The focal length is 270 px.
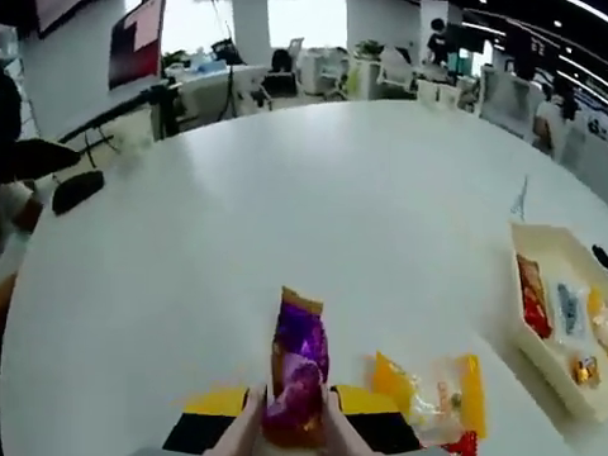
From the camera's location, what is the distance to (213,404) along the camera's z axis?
75mm

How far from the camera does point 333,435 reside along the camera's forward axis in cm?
6.7

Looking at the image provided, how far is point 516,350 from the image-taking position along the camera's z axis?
0.145m

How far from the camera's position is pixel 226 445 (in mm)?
52

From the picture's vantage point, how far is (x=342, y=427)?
0.065 m

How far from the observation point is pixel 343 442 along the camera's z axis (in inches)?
2.33
